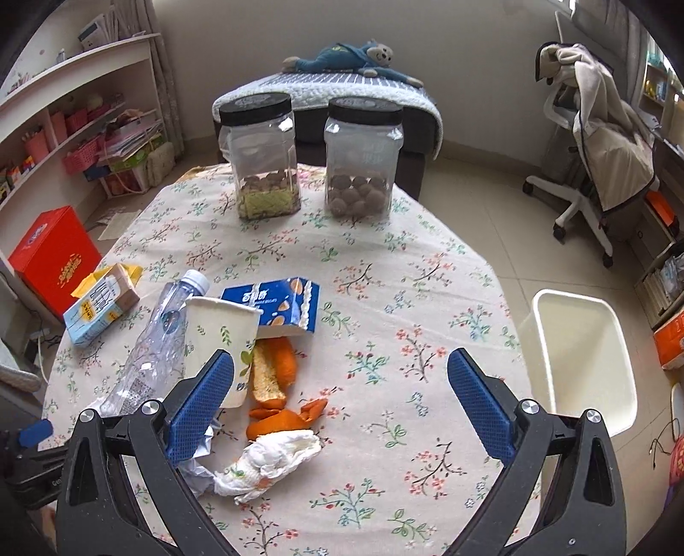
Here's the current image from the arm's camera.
(1) If you measured from the camera, would point column 505, row 252 or point column 506, row 381 be closer?
Solution: point column 506, row 381
(2) what depth is point column 256, row 393 at
Give it in cm.
Solution: 19.8 cm
(3) is the camera less than 200 cm away from point column 532, row 96
Return a boolean.
Solution: true
(4) Point column 566, row 329 closer than point column 313, row 293? Return a boolean.
Solution: false
(5) Please determine how far apart point column 505, row 252 and point column 532, row 96 are. Give it in cm.
Solution: 87.5 cm
(6) Compute the norm of the vector from point column 313, row 293 to point column 506, row 381. Give it in cm.
Solution: 21.7 cm
(7) What depth does the camera see point column 419, row 106 at in cm?
Solution: 45.4 cm
(8) I want to know how far point column 256, row 393 is from point column 566, row 329. Give it in cm.
Solution: 46.9 cm
